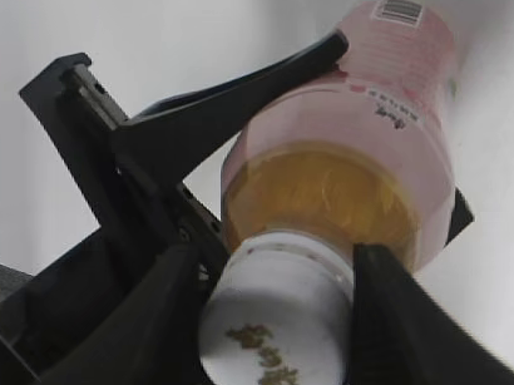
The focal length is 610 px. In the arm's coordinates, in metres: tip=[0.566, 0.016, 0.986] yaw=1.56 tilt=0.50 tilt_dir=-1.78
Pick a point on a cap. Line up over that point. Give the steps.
Cap: pixel (272, 334)
Going straight down, the gripper lands at: (279, 288)
Gap right in the picture ≈ 0.005 m
Gap up in the picture ≈ -0.001 m
Picture right, in the arm's axes = (cos(yaw), sin(yaw)) = (cos(1.56), sin(1.56)) = (0.011, 1.000)
Picture up, in the arm's axes = (-sin(yaw), cos(yaw)) = (-1.000, 0.011)
Move = gap right × picture right + gap up × picture up = 0.005 × (0.011, 1.000) + (-0.001) × (-1.000, 0.011) = (0.001, 0.005) m
Target = tip + move = (0.566, 0.016) + (0.001, 0.005) = (0.567, 0.021) m
Distance to move = √(0.001² + 0.005²) = 0.005 m
Already lined up (within 0.02 m)? 0.005 < 0.02, so yes
